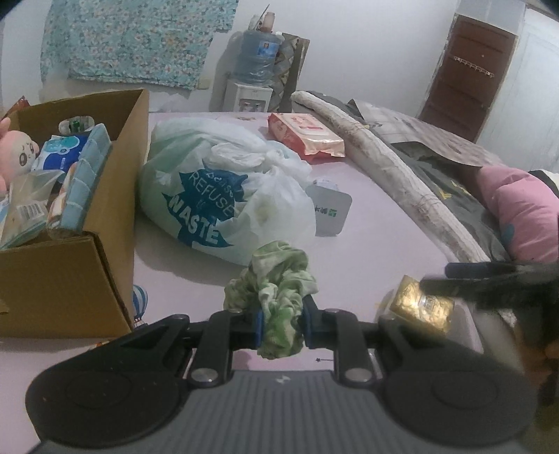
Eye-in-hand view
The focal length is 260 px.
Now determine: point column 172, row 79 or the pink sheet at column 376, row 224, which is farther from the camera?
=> point column 172, row 79
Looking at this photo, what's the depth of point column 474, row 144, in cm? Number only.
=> 85.4
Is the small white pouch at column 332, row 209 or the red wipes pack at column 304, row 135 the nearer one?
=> small white pouch
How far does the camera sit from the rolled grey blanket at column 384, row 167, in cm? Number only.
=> 45.3
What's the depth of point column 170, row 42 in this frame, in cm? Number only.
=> 119.1
